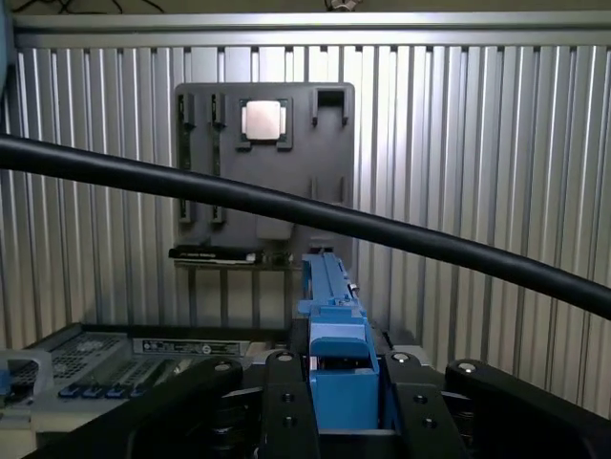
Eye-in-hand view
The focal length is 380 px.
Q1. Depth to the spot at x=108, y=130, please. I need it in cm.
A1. approx. 44.4 cm

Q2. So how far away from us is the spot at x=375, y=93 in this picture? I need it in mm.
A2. approx. 431 mm

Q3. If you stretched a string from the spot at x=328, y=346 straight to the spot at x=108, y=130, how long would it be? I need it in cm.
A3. approx. 43.9 cm

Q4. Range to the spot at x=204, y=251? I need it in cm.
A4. approx. 37.5 cm

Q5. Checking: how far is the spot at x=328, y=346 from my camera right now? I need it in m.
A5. approx. 0.113 m

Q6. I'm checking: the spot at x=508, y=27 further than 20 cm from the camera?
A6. yes

